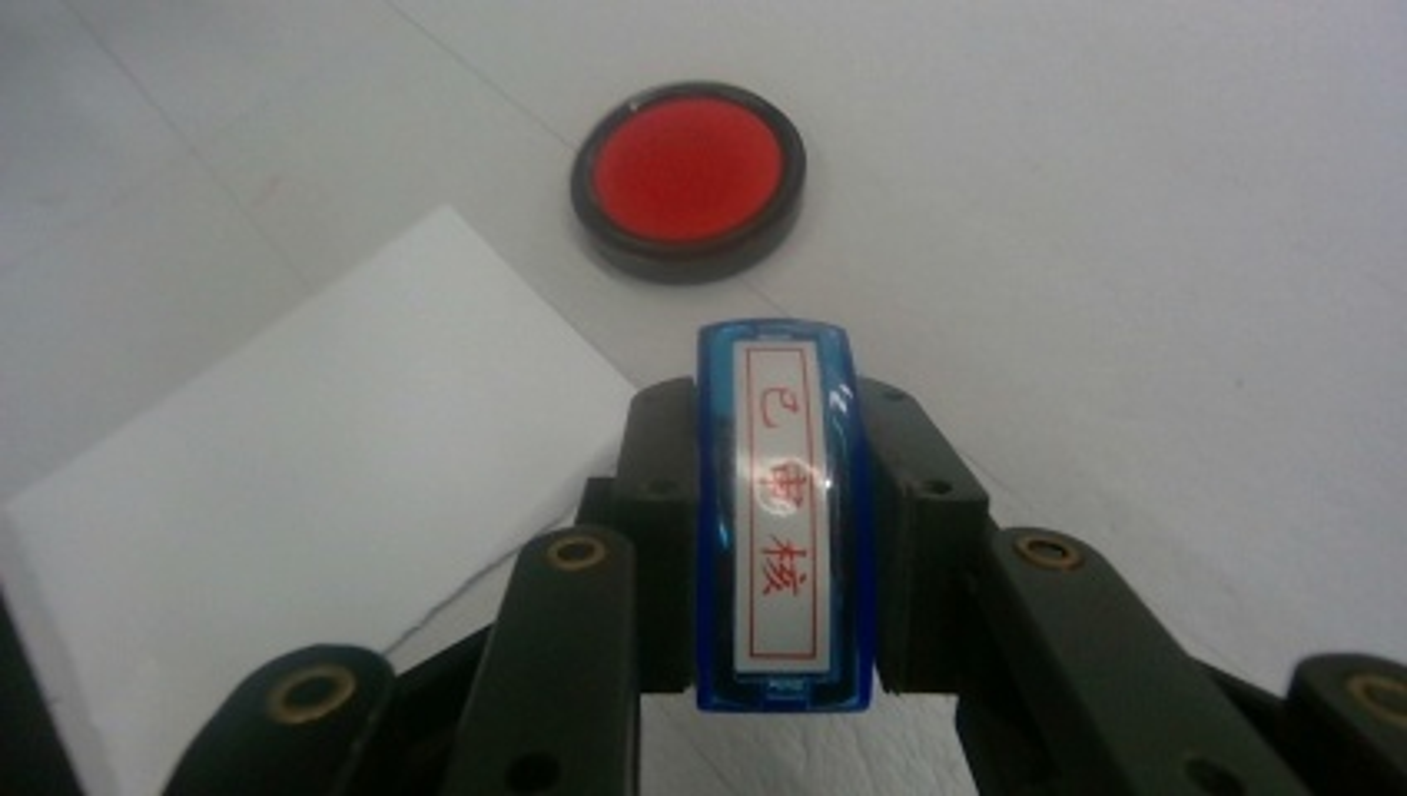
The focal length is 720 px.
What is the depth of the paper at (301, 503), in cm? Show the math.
Real size ≈ 14.8 cm
Opposite edges: (72, 659), (563, 326)
Apparent size = √((563 − 72)² + (659 − 326)²) = 593 px
Distance = focal length × real size ÷ apparent size = 720 × 14.8 ÷ 593 = 18.0 cm
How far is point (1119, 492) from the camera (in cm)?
16.7
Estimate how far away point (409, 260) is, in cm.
22.3
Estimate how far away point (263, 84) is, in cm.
26.9
